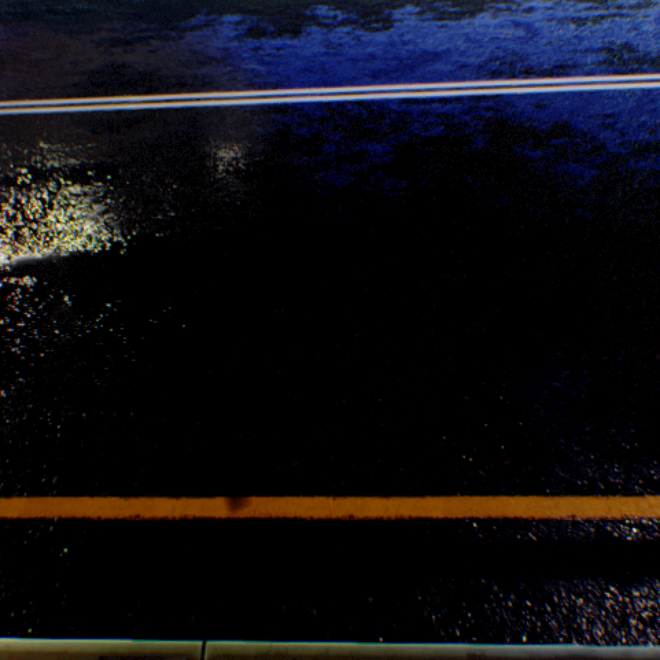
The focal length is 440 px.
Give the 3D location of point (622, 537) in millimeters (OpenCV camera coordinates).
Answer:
(1775, 1269, 2864)

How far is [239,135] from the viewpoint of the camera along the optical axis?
5.76 meters

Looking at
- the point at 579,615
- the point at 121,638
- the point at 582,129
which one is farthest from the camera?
the point at 582,129

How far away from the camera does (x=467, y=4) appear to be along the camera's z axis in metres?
8.66

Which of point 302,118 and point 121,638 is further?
point 302,118

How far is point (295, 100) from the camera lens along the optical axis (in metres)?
6.34

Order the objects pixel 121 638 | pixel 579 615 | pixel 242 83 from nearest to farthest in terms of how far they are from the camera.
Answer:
pixel 121 638, pixel 579 615, pixel 242 83

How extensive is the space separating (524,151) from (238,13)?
6.72 metres

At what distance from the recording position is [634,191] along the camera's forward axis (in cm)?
502

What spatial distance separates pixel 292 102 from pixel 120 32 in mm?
4615

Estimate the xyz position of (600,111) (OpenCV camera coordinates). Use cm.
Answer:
(354, -290, 608)

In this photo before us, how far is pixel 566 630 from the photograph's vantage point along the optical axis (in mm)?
2558

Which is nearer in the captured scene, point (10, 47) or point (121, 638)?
point (121, 638)

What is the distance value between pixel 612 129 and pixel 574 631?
18.8ft

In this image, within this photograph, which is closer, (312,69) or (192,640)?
(192,640)

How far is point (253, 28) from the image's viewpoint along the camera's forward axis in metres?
8.10

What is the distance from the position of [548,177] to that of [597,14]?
217 inches

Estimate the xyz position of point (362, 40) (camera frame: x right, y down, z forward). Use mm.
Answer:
(532, -5064, 7668)

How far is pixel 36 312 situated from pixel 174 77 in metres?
4.92

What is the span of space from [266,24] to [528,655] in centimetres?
979

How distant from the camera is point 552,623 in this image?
2574mm

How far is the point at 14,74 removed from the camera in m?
6.99

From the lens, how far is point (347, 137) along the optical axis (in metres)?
5.71
